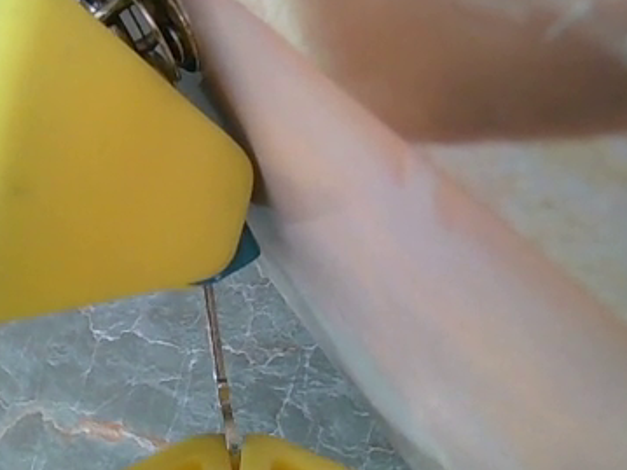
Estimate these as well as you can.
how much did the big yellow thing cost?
can't tell from a photo
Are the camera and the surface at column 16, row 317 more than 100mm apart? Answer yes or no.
No
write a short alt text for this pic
a close-up of a big yellow object and a thin metal rod above a grey marbled surface, with a blurry pale pinkish shape on the right.
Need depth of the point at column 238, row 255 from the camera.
About 89mm
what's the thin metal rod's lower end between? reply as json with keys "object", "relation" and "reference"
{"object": "lower end of thin metal rod", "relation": "between", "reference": "two yellow gripper tips"}
